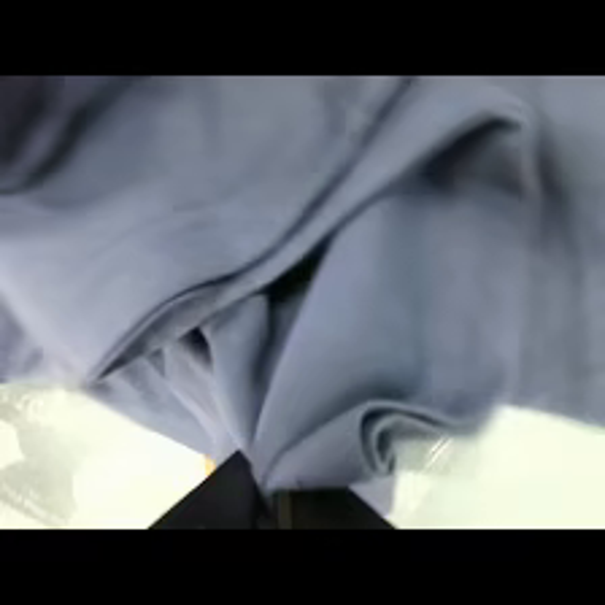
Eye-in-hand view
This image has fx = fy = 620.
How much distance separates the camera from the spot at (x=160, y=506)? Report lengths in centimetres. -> 37.9 cm
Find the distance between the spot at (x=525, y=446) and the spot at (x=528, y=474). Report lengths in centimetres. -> 1.1 cm
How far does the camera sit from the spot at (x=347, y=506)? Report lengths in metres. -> 0.141 m
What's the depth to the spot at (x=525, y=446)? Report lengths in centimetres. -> 19.7 cm
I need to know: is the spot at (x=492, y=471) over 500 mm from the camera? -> No
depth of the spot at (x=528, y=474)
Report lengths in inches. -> 7.9 in
